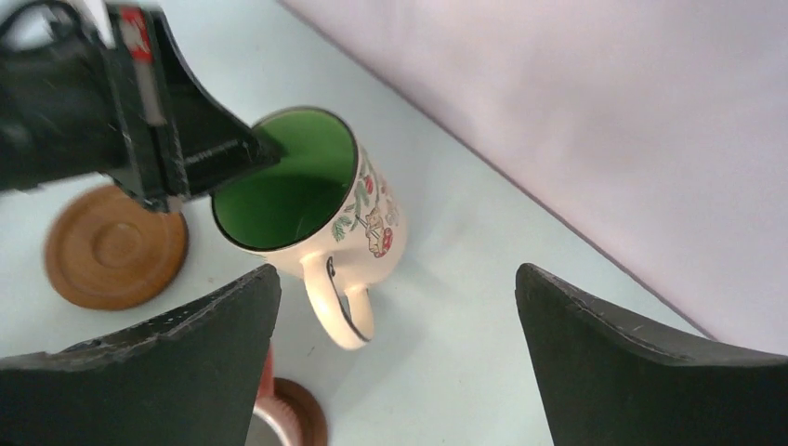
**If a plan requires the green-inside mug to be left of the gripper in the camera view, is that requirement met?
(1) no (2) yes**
2

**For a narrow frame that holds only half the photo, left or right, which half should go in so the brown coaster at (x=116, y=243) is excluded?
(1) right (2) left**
1

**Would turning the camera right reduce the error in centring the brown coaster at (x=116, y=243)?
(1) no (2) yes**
1

